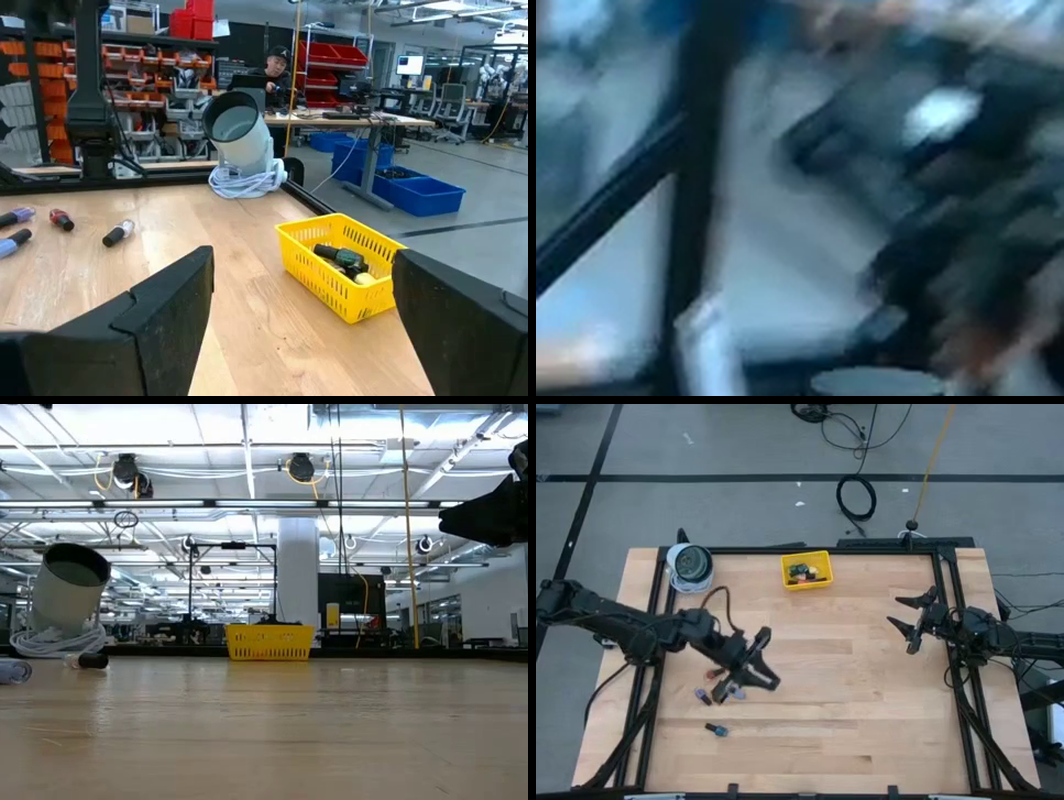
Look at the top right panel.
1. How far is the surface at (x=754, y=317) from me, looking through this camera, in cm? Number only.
309.5
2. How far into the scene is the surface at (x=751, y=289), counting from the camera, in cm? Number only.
334.0
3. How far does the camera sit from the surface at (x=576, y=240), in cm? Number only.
60.8
